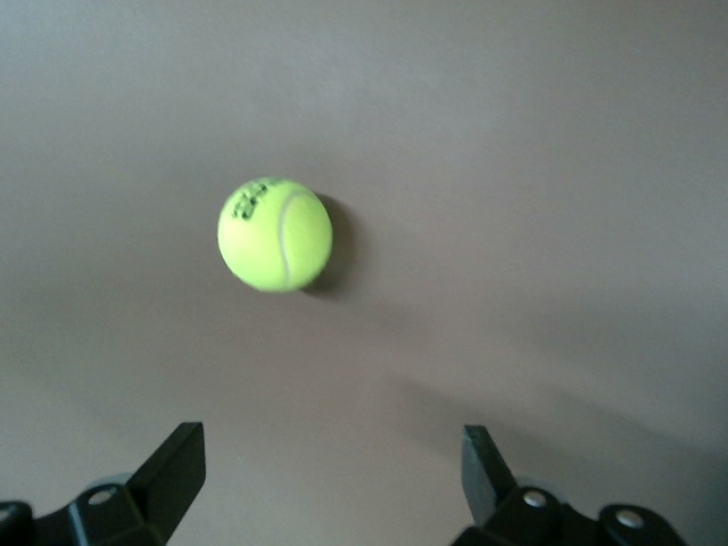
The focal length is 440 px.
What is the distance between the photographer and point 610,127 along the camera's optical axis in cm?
22.3

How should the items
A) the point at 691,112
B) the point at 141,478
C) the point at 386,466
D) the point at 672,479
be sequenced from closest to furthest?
1. the point at 141,478
2. the point at 691,112
3. the point at 672,479
4. the point at 386,466

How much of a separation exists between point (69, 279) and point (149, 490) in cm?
32.3

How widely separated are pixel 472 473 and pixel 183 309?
0.265 m

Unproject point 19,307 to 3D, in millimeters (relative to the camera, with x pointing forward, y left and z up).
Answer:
(394, 314, -30)

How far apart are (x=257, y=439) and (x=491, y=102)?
0.924 feet

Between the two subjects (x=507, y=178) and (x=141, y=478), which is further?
(x=507, y=178)

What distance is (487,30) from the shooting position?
234 millimetres

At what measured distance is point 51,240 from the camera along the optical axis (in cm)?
36.6

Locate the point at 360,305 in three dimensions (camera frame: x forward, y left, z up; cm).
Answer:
(28.6, 0.4, -2.0)

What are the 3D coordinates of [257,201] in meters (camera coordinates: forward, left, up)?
(0.235, 0.058, 0.039)

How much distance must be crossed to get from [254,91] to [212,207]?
0.084m

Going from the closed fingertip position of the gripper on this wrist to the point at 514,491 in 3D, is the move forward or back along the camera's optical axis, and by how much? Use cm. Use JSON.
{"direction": "back", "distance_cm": 5.4}

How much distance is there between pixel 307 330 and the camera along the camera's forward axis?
0.990ft

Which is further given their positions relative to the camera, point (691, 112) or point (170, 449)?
point (691, 112)

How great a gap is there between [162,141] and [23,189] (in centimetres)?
15.4

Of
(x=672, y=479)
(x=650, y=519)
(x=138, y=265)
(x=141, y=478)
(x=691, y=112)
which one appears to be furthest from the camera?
(x=138, y=265)

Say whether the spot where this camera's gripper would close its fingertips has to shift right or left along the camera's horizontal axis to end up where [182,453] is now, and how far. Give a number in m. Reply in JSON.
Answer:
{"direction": "left", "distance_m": 0.045}

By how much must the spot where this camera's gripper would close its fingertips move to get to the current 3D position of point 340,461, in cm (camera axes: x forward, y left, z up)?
(14.8, 0.8, -7.3)

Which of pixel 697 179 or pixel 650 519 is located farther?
pixel 697 179

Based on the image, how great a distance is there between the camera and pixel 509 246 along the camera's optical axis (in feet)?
0.819

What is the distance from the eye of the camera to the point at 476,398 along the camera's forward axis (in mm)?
271

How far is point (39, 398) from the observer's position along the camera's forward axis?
40.8 cm

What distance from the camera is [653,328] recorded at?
233mm

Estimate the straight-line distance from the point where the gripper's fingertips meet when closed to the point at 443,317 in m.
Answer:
0.125

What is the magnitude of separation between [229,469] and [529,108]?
1.090ft

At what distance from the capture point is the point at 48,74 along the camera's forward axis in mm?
337
